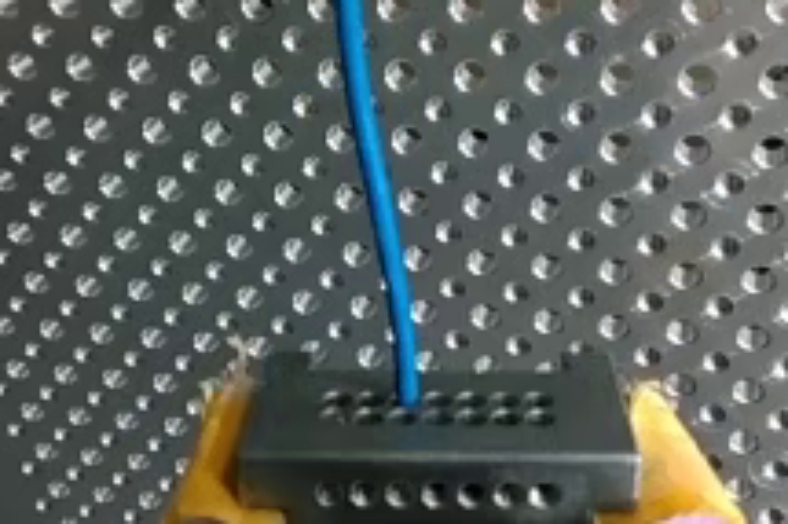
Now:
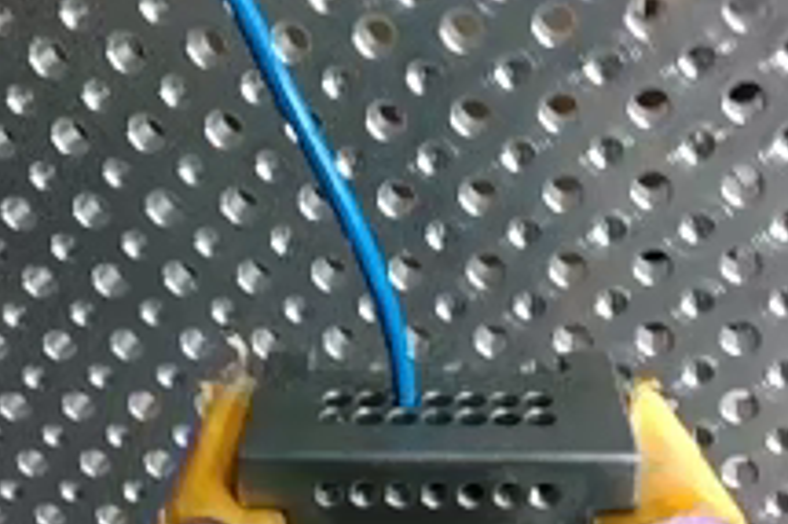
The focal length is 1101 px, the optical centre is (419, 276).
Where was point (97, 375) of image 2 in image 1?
hidden
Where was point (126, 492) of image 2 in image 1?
hidden
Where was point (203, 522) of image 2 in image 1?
on the gripper
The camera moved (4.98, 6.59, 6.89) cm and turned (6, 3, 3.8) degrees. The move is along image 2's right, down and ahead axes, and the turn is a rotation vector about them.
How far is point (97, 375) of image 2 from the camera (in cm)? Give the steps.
Same point in image 1: hidden, so can't triangulate
Depth ≈ 31.0 cm
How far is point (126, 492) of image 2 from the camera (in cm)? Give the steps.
Same point in image 1: hidden, so can't triangulate
Depth ≈ 32.7 cm
